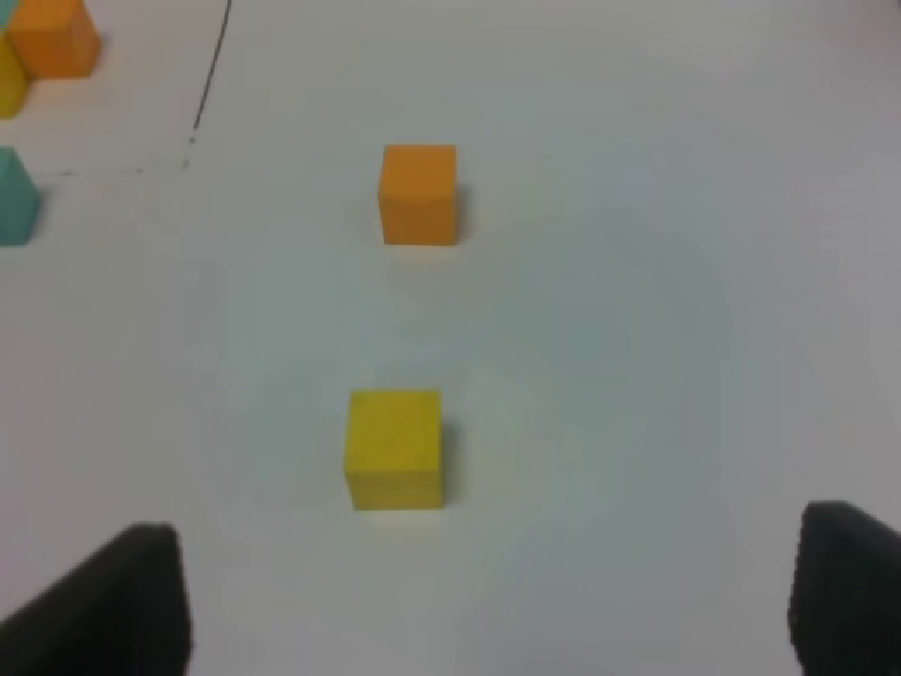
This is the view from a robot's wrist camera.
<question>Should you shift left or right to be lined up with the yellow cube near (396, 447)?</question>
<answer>Left for the yellow cube near (396, 447).</answer>
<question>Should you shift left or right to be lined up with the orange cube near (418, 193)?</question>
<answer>Left for the orange cube near (418, 193).</answer>
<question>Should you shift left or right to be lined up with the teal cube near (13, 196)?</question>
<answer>Left for the teal cube near (13, 196).</answer>
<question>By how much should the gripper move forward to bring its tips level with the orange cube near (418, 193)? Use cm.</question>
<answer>33.0 cm more.</answer>
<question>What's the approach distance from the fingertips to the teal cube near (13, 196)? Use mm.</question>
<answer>351 mm forward.</answer>
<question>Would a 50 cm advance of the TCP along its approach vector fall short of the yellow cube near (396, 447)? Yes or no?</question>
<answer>No</answer>
